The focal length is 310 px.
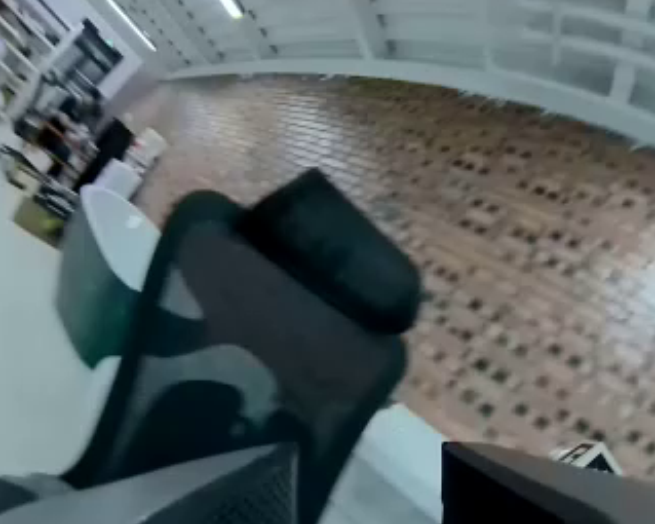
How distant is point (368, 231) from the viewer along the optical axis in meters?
0.57

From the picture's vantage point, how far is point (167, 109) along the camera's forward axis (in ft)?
13.93

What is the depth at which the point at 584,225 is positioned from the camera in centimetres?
100.1

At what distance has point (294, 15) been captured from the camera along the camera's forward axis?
2662mm

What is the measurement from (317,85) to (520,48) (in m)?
1.58

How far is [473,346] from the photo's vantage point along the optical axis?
1.01 m

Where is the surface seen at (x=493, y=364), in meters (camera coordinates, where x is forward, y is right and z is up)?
(0.944, 0.578, -0.355)

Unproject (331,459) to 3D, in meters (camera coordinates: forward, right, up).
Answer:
(0.502, -0.001, -0.360)

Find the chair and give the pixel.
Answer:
[272,329]

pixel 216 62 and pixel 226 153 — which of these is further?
pixel 216 62

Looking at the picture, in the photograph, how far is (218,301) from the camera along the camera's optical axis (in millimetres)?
451

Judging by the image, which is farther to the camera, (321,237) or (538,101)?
(538,101)

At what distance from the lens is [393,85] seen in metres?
1.99

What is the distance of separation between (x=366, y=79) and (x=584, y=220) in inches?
72.17

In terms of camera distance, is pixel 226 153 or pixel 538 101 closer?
pixel 538 101

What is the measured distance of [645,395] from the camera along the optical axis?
637 mm

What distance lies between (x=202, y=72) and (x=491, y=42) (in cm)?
421.7

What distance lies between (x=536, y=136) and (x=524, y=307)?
916 millimetres
